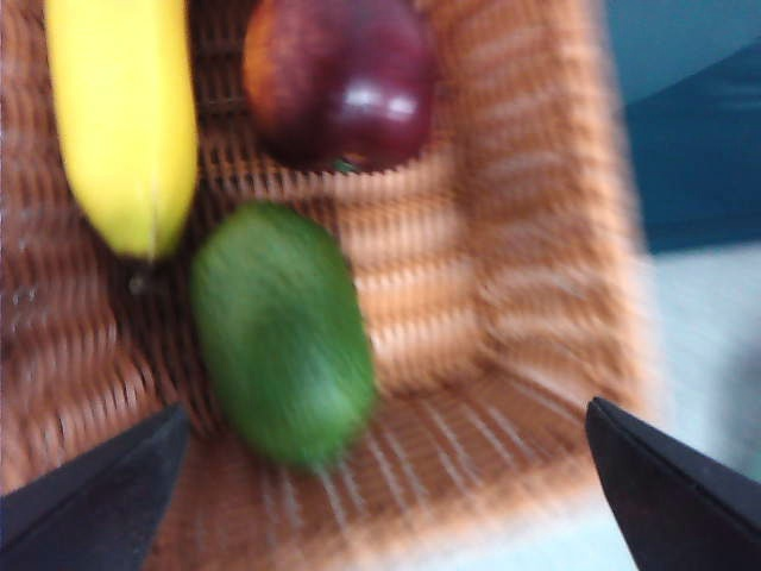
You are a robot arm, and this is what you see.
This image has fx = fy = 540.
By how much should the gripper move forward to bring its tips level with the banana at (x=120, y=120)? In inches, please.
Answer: 2.2
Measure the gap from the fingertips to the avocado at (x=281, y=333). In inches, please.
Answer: 1.9
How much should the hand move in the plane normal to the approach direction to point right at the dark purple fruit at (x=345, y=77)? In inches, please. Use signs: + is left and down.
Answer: 0.5, -2.9
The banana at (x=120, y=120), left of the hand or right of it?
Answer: left
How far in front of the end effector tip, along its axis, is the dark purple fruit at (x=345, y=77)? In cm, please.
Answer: 5.7
